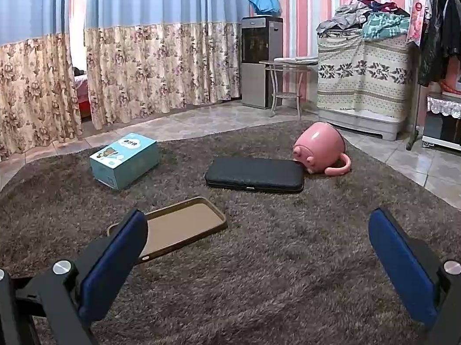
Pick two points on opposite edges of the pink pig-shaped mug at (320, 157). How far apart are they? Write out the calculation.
True size ≈ 8.4 cm
Opposite edges: (307, 172), (341, 135)
Size in the image = √((341 − 307)² + (172 − 135)²) = 50 px
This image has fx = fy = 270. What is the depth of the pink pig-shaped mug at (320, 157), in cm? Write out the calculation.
Distance = focal length × true size / size in the image = 270 × 8.4 / 50 = 45.4 cm
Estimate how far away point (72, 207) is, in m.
0.333
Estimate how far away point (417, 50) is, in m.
1.757
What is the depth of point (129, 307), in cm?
19.6
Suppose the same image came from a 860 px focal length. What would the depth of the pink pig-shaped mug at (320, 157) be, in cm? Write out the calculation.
Distance = focal length × true size / size in the image = 860 × 8.4 / 50 = 144.5 cm
